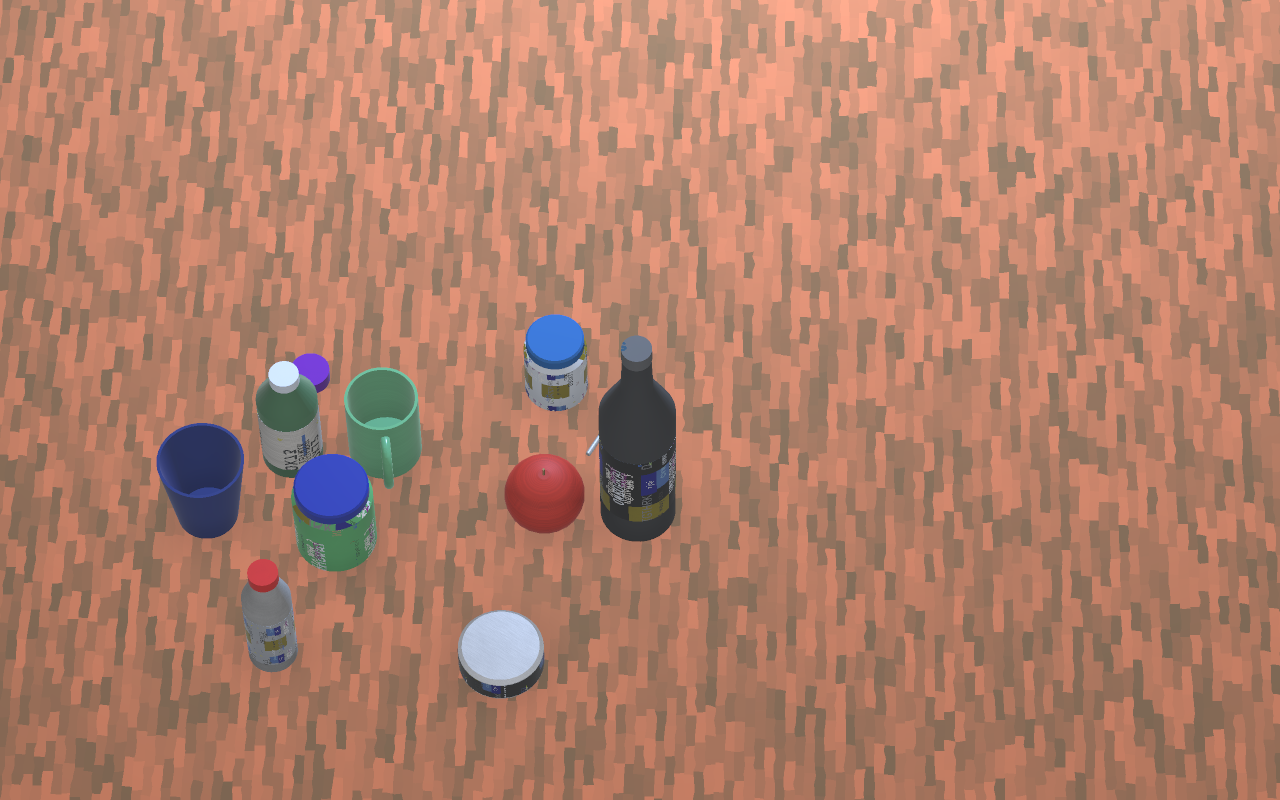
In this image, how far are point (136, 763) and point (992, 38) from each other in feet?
4.04

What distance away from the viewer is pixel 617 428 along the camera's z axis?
4896 millimetres

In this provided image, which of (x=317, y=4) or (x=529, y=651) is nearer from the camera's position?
(x=529, y=651)

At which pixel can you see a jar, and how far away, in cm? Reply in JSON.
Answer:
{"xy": [333, 513], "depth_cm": 495.4}

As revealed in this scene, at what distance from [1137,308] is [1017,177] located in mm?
202

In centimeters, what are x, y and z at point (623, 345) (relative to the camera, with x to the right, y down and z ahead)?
(-1.6, -5.2, 482.5)

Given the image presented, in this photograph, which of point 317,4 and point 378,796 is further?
point 317,4

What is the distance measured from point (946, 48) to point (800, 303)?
0.36 m

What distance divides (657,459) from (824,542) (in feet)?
0.74

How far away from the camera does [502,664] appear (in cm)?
494.5

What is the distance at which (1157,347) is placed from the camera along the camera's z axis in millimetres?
5179

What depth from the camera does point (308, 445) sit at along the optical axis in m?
5.06

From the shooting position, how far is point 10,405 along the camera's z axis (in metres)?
5.15

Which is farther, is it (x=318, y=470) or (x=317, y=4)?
(x=317, y=4)

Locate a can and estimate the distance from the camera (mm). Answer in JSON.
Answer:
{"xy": [501, 654], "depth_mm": 4951}

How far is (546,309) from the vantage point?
5207 millimetres

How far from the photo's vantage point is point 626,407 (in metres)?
4.88

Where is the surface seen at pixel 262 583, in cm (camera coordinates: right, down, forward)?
(-36.4, 17.7, 485.6)

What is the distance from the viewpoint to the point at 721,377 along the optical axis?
5162 mm
